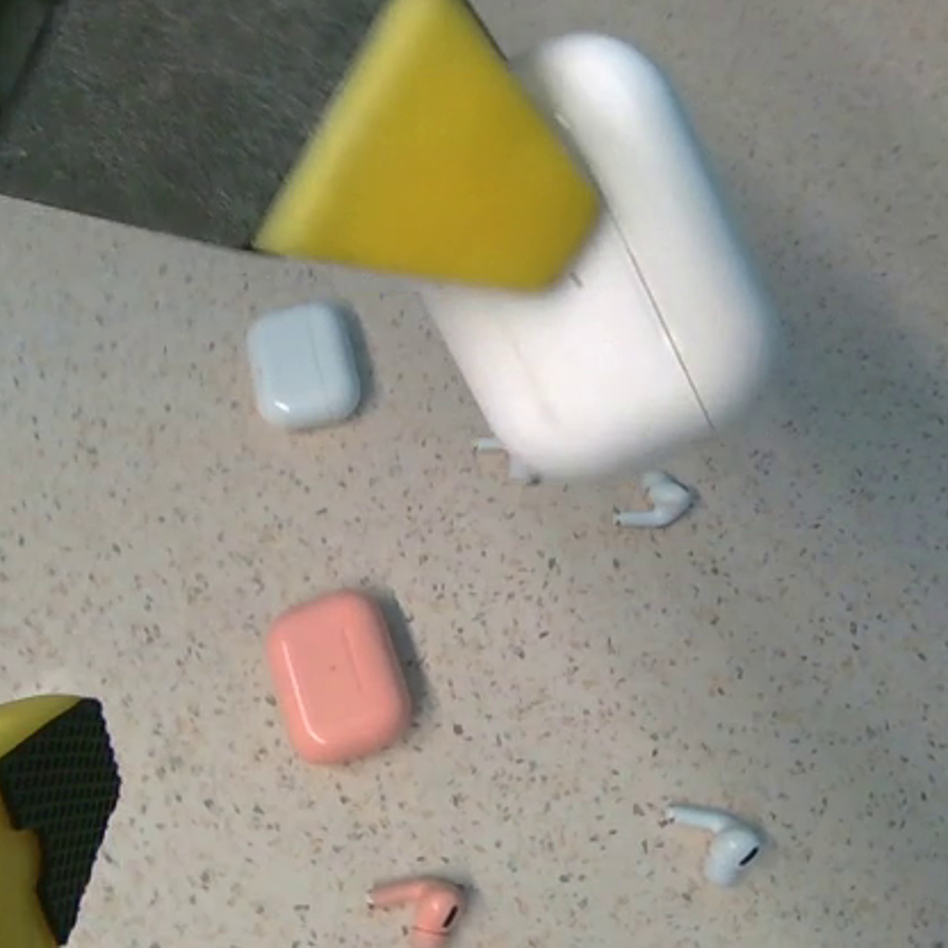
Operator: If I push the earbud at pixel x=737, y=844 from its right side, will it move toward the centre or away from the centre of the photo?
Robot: toward the centre
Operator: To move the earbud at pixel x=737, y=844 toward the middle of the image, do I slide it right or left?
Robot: left
